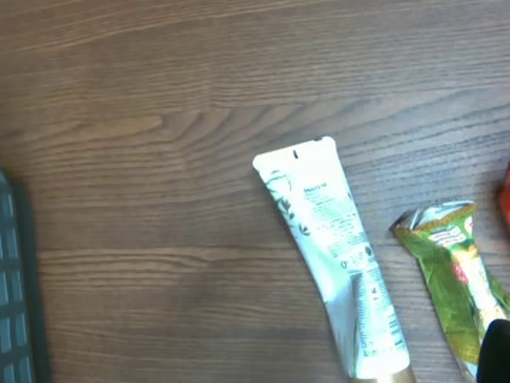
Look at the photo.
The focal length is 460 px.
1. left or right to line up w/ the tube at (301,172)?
Right, I think.
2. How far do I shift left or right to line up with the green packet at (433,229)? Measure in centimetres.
Close to 14.6 cm right.
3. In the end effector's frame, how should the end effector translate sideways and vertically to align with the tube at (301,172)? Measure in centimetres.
Shift 5.9 cm right and 8.5 cm down.
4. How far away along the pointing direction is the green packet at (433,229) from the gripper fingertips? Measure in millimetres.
Roughly 209 mm ahead of the tips.
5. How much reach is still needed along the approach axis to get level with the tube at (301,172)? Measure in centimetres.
The tube at (301,172): 26.6 cm.
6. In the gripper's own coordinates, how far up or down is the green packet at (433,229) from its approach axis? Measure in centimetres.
It's 10.2 cm down.
